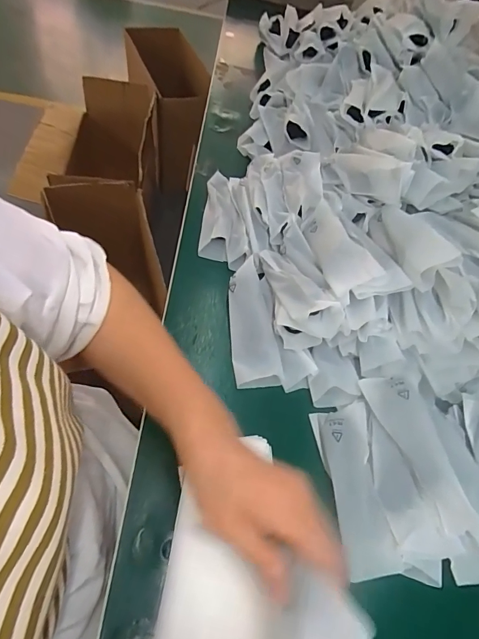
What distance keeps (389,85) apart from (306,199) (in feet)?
0.913

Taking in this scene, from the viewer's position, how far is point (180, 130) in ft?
4.916

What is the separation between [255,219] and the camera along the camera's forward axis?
0.531 m

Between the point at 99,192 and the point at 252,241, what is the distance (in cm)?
74.8

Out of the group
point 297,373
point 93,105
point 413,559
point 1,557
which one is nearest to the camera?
point 1,557

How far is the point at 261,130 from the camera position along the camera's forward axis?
67.4cm

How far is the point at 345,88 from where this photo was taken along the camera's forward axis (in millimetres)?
700

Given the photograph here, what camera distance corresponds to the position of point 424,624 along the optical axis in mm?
347

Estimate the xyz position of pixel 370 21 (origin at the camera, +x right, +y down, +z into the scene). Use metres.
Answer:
(0.258, -0.584, 0.769)

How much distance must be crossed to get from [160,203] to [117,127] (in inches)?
17.66

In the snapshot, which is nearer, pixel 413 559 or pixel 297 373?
pixel 413 559

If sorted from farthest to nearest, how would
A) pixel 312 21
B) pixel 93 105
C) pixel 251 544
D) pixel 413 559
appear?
1. pixel 93 105
2. pixel 312 21
3. pixel 413 559
4. pixel 251 544

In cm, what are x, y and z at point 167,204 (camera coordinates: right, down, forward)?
(-32.6, -52.6, 182.3)

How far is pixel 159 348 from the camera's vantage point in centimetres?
34.1

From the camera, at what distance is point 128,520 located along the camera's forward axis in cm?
34.5

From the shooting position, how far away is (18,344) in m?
0.257

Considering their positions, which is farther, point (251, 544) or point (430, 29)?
point (430, 29)

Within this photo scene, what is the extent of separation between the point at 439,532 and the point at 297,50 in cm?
86.0

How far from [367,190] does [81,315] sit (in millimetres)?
368

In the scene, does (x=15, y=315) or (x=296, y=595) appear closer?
(x=296, y=595)

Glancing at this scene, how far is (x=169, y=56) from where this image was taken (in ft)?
5.150

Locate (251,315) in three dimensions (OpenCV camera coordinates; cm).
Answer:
(1.5, -0.4, 46.9)

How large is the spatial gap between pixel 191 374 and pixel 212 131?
55.3cm
